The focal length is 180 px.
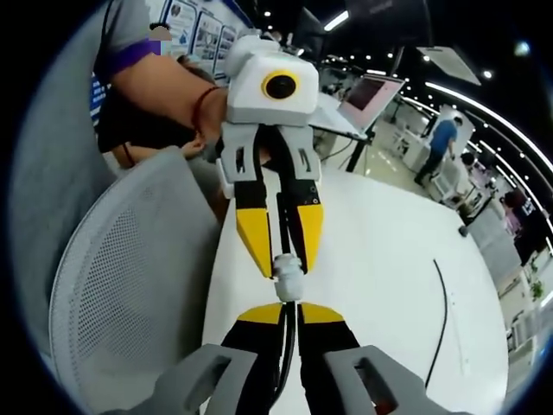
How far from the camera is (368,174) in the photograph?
261.1 cm

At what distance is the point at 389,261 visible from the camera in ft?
1.222

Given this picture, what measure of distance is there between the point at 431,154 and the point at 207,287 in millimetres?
3764

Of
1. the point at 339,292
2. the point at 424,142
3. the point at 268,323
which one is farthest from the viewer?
the point at 424,142

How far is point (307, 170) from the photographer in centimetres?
14.8

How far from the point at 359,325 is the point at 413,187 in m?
3.467

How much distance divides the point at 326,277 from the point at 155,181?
0.316m

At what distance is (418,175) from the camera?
2842 mm

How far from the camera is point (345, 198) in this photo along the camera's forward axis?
0.501m

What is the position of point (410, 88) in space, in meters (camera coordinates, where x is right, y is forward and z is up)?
(3.919, 3.634, 3.976)

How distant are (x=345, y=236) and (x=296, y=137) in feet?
0.963

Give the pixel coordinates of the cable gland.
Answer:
[289,278]

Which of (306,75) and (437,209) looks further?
(437,209)

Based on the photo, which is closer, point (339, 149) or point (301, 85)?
point (301, 85)

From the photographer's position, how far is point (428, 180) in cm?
261.3

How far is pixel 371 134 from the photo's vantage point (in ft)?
2.019

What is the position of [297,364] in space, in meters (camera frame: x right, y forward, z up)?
(0.017, 0.196, -0.209)

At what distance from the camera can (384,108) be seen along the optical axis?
41.8cm
